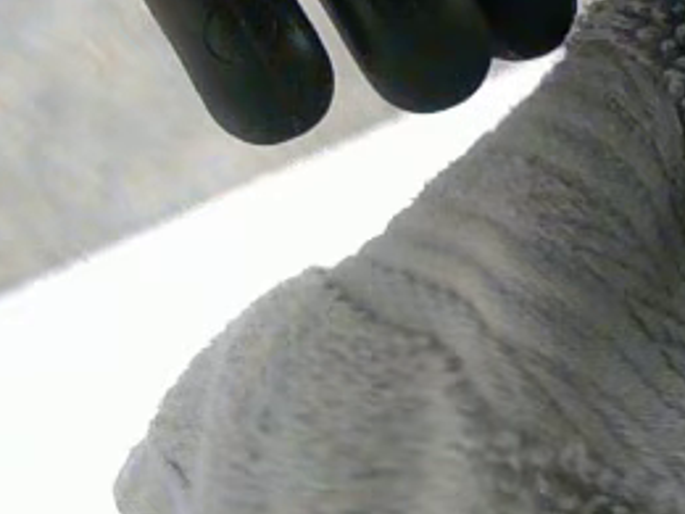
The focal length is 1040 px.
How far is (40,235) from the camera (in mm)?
683

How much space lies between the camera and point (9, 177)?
0.667 meters

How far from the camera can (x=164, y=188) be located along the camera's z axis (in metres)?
0.697

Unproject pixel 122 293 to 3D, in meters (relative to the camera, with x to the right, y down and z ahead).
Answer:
(-0.119, 0.018, 0.613)

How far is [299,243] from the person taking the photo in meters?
0.584

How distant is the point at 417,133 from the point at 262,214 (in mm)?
118

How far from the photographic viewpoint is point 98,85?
666mm

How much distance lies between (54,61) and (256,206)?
0.148 metres

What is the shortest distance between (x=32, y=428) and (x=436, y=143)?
0.938 ft

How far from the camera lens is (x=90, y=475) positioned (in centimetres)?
43.9

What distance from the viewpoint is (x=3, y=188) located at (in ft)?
2.192

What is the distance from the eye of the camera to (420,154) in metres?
0.649

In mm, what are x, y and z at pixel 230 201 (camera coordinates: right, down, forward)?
(-70, -37, 693)

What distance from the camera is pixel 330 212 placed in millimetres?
611

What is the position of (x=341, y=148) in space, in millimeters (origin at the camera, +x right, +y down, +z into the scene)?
(0, -74, 720)
